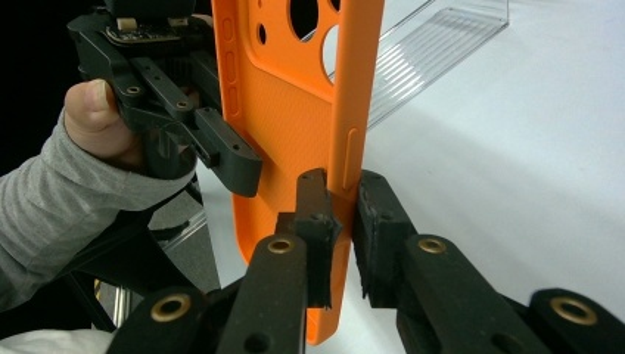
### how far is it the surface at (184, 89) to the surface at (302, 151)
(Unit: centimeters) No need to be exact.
Roughly 12 cm in a straight line.

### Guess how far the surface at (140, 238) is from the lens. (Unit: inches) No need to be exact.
Roughly 17 in from the viewpoint.

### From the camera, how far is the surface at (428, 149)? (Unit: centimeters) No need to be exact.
Looks like 26 cm.

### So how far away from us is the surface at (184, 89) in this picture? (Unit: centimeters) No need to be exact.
Around 19 cm.

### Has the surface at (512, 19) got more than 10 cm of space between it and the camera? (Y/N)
Y.

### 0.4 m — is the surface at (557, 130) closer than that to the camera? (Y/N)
Y.

